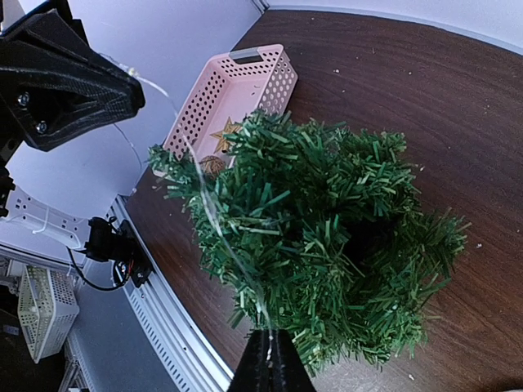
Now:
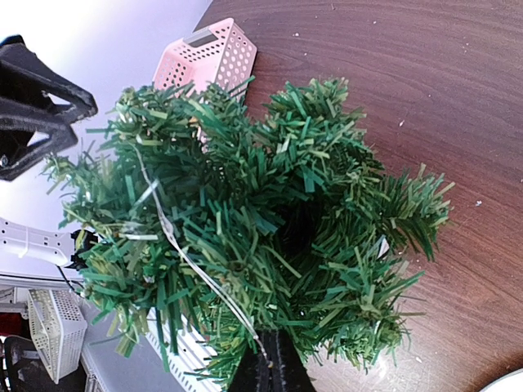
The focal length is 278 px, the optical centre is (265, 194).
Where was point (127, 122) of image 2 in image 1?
[252, 138]
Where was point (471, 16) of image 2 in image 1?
[495, 81]
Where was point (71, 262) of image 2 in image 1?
[84, 248]
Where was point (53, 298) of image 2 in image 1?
[50, 278]
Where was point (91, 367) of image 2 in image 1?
[76, 352]
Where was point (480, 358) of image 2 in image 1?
[466, 380]
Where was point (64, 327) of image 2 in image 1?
[57, 308]
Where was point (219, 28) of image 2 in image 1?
[267, 51]
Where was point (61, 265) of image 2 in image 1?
[73, 248]
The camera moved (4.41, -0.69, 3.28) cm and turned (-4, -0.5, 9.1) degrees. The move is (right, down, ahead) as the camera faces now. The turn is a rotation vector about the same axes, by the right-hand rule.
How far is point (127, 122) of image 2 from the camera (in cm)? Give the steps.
In image 1: (252, 138)
Lens distortion: too large to triangulate
Depth by eye ≈ 9.6 cm
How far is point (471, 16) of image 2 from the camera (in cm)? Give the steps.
In image 1: (495, 81)
Lens distortion: too large to triangulate
Depth by eye ≈ 25.3 cm
